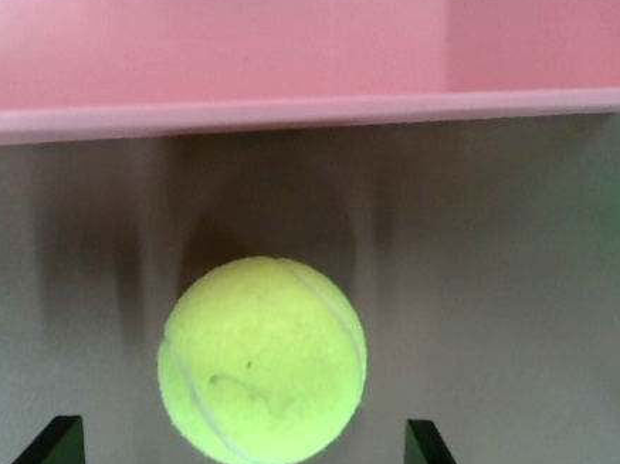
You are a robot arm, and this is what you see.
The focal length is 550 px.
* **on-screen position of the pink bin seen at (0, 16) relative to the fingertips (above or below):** above
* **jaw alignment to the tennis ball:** 4 mm to the right, 26 mm up
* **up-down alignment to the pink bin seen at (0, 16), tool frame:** 128 mm up
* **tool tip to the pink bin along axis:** 31 mm
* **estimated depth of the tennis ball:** 147 mm
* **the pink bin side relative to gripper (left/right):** left
